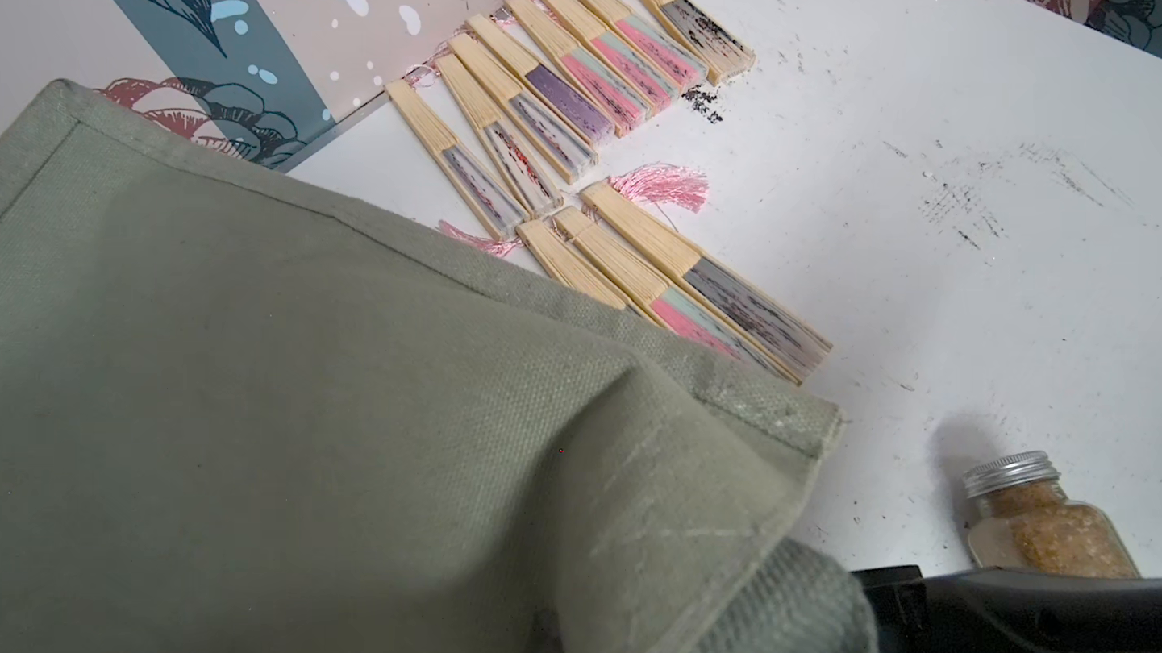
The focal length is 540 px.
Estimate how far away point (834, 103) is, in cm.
46.2
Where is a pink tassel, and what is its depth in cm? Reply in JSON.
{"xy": [659, 181], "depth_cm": 44.2}
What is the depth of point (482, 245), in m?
0.430
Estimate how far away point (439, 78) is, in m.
0.512
